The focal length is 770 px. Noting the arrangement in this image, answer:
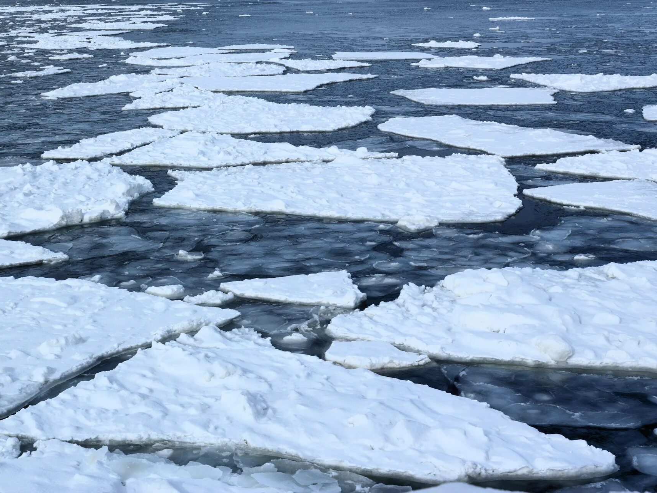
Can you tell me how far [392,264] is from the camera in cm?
503

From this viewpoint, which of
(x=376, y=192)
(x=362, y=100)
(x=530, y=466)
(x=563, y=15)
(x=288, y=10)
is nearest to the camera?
(x=530, y=466)

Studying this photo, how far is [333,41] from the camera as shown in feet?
62.0

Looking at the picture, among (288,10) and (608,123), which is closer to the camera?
(608,123)

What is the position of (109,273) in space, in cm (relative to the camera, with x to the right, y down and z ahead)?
(-140, 17, 489)

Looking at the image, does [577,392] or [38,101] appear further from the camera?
[38,101]

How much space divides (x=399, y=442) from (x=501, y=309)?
4.41 ft

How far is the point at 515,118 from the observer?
9.44m

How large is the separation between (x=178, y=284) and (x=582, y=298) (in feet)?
7.72

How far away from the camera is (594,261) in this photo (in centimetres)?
506

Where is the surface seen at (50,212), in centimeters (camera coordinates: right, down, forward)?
(-208, -26, 572)

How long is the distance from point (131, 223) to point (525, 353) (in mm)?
3319

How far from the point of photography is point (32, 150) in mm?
7920

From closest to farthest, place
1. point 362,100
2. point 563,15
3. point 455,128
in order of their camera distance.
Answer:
1. point 455,128
2. point 362,100
3. point 563,15

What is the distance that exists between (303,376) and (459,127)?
18.9 ft

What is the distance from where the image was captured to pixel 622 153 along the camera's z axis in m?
7.44

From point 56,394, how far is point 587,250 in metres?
3.56

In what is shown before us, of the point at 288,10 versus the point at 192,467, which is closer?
the point at 192,467

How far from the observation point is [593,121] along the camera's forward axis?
30.1 feet

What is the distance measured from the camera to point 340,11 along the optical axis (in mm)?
32079

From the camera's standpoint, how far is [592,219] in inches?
231

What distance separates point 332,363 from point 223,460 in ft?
2.83

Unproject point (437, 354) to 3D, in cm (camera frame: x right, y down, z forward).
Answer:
(53, 53, 377)
